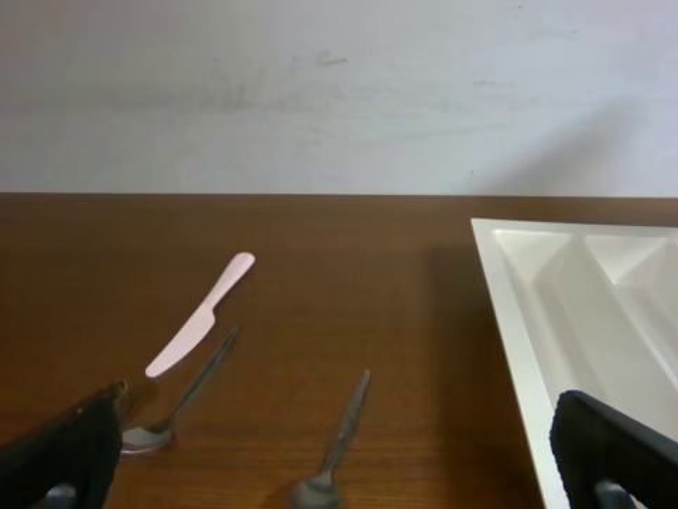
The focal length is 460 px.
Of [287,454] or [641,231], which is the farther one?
[641,231]

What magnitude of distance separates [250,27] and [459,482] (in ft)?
1.64

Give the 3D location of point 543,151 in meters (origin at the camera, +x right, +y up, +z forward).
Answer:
(0.260, 0.131, 0.582)

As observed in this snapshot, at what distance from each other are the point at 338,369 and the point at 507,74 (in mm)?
410

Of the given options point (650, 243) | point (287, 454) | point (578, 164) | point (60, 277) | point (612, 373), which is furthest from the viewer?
point (578, 164)

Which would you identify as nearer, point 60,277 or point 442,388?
point 442,388

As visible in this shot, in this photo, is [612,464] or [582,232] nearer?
[612,464]

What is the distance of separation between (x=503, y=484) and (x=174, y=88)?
53.7 centimetres

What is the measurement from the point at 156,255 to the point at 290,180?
0.677 ft

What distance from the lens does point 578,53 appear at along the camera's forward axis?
1.721 feet

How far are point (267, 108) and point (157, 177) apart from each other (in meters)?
0.18

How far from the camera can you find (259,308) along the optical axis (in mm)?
403

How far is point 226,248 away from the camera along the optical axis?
0.50 meters

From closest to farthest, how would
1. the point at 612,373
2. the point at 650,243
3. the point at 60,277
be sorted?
1. the point at 612,373
2. the point at 650,243
3. the point at 60,277

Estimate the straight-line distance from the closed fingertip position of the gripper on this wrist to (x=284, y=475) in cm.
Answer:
19.7

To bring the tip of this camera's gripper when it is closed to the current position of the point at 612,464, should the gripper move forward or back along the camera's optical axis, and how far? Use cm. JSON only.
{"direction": "back", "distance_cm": 1.9}

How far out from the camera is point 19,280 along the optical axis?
1.463 feet

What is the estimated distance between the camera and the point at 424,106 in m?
0.56

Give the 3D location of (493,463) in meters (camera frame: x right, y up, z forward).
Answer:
(0.092, -0.123, 0.270)

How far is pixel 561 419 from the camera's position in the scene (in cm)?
9.2

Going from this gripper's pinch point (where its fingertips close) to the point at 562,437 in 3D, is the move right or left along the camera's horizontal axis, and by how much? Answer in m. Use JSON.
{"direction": "right", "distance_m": 0.046}

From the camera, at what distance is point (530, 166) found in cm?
59.2

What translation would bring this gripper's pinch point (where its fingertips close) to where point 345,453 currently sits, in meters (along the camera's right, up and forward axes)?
(0.005, -0.087, 0.182)

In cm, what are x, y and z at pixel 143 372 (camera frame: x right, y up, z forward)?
(-14.5, -8.7, 33.8)

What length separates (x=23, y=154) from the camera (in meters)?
0.61

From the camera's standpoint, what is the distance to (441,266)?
461 mm

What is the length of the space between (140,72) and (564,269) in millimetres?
520
